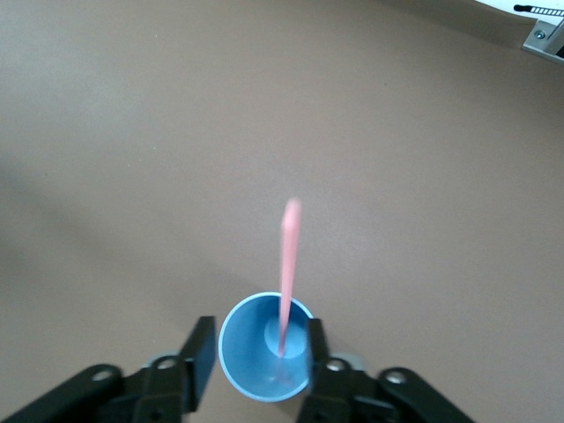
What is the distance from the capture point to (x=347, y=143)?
401 millimetres

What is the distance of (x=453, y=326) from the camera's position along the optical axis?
337 mm

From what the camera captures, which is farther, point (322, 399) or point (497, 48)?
point (497, 48)

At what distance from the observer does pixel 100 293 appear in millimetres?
397

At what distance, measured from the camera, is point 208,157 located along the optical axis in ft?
1.38

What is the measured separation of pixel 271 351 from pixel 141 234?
0.672ft

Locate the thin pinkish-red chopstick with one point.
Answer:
(288, 275)

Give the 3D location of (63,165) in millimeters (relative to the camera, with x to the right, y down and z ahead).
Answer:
(-292, -63, 448)

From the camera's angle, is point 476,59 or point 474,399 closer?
point 474,399

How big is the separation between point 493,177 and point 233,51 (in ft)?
1.17

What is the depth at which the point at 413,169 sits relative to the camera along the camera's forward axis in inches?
15.04

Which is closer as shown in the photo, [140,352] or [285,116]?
[140,352]

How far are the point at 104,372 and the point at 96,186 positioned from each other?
38.3cm

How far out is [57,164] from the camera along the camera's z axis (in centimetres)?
45.0

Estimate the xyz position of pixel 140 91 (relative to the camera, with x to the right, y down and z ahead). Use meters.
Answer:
(-0.195, -0.166, 0.461)

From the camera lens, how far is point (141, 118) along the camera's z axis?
17.70 inches

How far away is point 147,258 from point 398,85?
0.36 meters

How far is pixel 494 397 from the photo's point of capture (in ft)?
1.04
